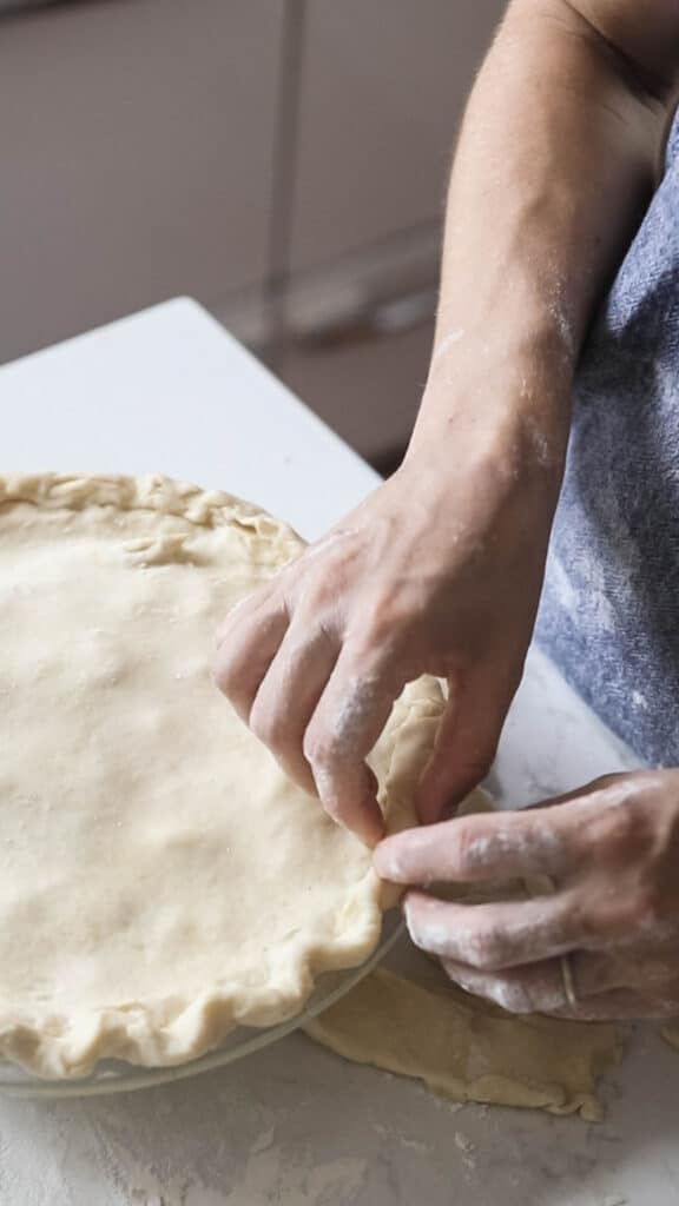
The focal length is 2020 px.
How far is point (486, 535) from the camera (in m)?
0.824
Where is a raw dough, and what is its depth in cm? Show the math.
Pixel: (469, 1027)
Endpoints: (353, 989), (597, 1075)
Span in pixels = sqrt((597 - 353)^2 + (1075 - 989)^2) = 259 px
Physical span ≈ 11.0 cm
Distance = focal length * physical span / span in pixels = 2020 * 11.0 / 259 = 85.8 cm
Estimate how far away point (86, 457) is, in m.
1.093
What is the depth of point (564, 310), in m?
0.905
